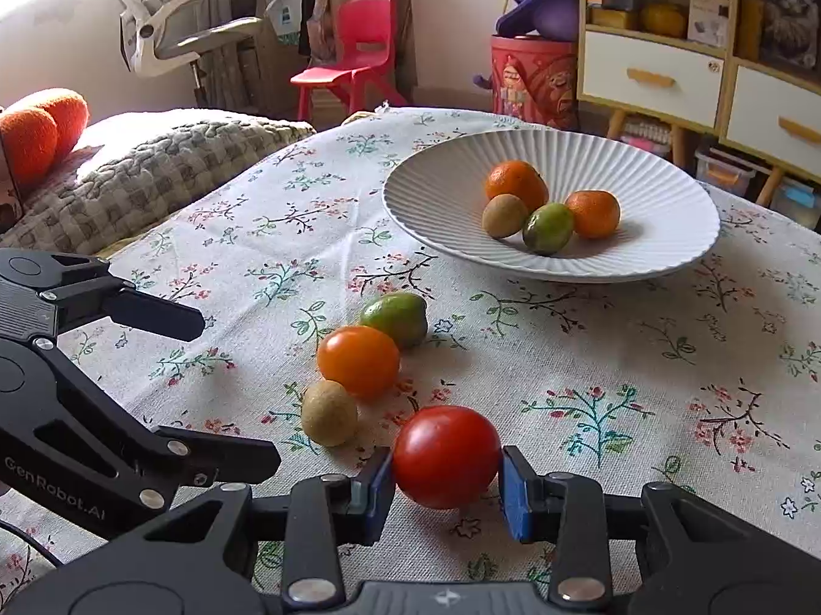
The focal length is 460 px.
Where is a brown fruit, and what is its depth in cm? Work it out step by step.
Position in the image: (329, 412)
Opposite edges: (329, 380), (329, 447)
Span in pixels = 447 - 380 = 67 px
True span: about 2.7 cm
Distance = focal length * true span / span in pixels = 460 * 2.7 / 67 = 18.5 cm
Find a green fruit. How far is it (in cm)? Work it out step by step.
Position in the image: (395, 317)
Opposite edges: (374, 301), (426, 331)
Span in pixels = sqrt((426 - 374)^2 + (331 - 301)^2) = 60 px
True span: about 2.8 cm
Distance = focal length * true span / span in pixels = 460 * 2.8 / 60 = 21.5 cm
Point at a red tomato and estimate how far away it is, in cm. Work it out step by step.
Position in the image: (446, 455)
Opposite edges: (446, 405), (446, 509)
Span in pixels = 509 - 405 = 104 px
True span: about 3.1 cm
Distance = focal length * true span / span in pixels = 460 * 3.1 / 104 = 13.7 cm
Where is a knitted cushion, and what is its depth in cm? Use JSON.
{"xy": [161, 161], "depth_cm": 37.1}
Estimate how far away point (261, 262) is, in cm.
28.2
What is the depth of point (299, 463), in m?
0.176
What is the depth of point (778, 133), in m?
0.750
